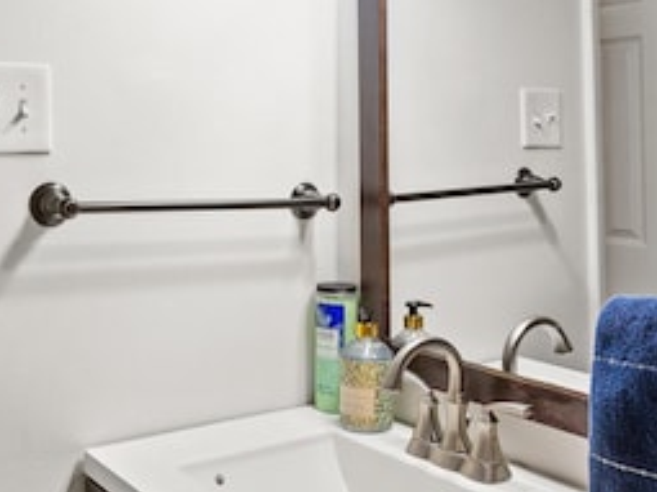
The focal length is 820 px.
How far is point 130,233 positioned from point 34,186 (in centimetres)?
17

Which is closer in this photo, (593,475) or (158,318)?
(593,475)

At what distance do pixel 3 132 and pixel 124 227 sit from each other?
24 centimetres

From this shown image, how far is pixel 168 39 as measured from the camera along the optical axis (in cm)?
124

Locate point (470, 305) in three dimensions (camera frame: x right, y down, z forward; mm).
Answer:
(207, 83, 1311)

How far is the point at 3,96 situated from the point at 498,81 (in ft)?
2.35

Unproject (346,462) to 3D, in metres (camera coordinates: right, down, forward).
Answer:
(0.02, 0.32, 1.31)

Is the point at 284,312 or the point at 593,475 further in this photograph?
the point at 284,312

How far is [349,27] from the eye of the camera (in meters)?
1.42

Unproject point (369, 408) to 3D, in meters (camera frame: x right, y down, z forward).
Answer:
(0.06, 0.24, 1.33)

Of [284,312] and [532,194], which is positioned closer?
[532,194]

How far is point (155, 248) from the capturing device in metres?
1.26

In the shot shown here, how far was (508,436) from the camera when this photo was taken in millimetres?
1232

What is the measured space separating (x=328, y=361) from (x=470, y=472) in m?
0.32

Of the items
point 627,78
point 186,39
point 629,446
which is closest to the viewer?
point 629,446

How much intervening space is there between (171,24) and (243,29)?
14 centimetres

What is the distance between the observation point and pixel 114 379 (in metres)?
1.24

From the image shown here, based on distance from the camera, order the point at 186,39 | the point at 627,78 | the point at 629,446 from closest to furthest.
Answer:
the point at 629,446
the point at 627,78
the point at 186,39

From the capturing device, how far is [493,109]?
49.1 inches

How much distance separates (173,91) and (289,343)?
480 millimetres

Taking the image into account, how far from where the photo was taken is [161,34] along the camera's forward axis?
123 centimetres

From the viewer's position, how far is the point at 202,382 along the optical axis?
4.38ft

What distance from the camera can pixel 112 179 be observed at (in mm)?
1202
